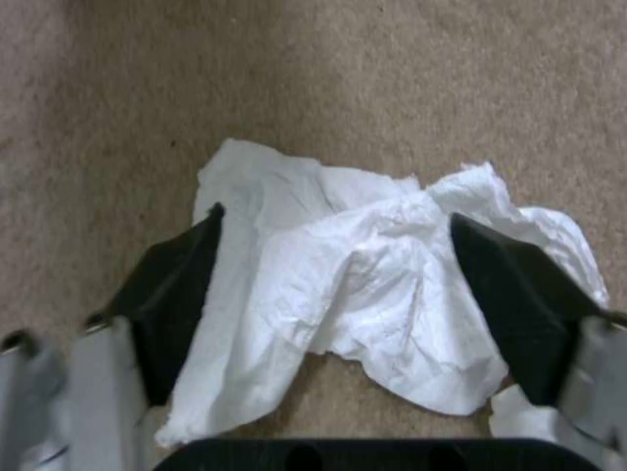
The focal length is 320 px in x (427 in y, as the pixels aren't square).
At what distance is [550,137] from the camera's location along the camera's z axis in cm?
16.8

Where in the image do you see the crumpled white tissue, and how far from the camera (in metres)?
(366,287), 0.144 metres

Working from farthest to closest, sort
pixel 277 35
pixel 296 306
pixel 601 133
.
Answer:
pixel 277 35 > pixel 601 133 > pixel 296 306

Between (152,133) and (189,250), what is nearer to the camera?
(189,250)

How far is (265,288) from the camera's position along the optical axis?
0.14 meters

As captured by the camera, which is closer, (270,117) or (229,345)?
(229,345)

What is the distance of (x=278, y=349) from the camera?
13.4 centimetres

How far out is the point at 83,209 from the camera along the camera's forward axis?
0.594ft

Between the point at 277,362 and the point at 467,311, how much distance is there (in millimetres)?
84

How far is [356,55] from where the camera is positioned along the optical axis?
0.20 m

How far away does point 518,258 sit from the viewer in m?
0.10

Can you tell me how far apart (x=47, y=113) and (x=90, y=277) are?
0.10 m

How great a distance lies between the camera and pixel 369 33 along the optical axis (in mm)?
201

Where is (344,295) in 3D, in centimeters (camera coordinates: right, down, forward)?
(1.3, 2.0, 14.3)

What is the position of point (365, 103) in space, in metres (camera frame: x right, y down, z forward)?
(0.029, -0.058, 0.186)

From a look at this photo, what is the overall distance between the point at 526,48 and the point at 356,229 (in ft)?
0.46

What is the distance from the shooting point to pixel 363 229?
14.5cm

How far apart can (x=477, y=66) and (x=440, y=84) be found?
0.02 m
